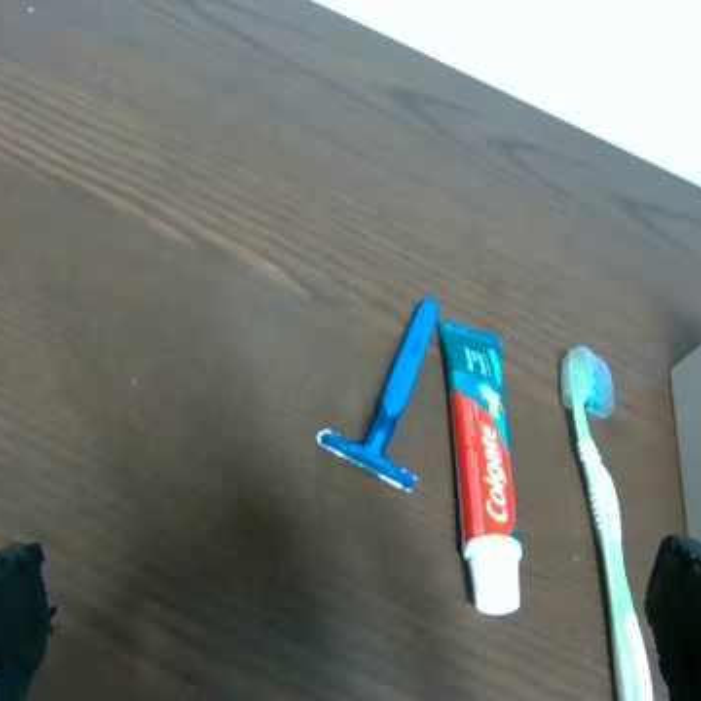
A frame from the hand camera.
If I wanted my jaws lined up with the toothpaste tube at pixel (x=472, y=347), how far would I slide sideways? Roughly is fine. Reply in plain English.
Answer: 0.07 meters right or so.
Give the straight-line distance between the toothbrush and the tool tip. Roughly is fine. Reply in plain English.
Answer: Approximately 0.26 meters.
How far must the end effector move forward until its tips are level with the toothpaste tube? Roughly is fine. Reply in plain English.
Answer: Looks like 0.21 meters.
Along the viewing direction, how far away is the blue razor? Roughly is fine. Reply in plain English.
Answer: 0.26 meters from the camera.
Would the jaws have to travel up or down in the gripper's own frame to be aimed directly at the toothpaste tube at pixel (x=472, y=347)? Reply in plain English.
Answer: Move the gripper down.
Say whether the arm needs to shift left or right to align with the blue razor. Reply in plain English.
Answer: I'm going with right.
